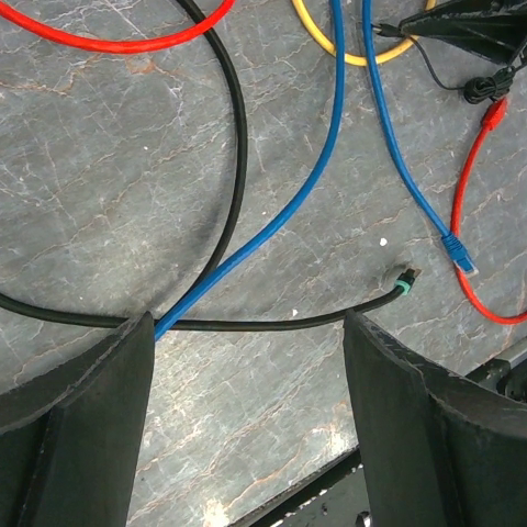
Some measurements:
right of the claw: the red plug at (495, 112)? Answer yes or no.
Yes
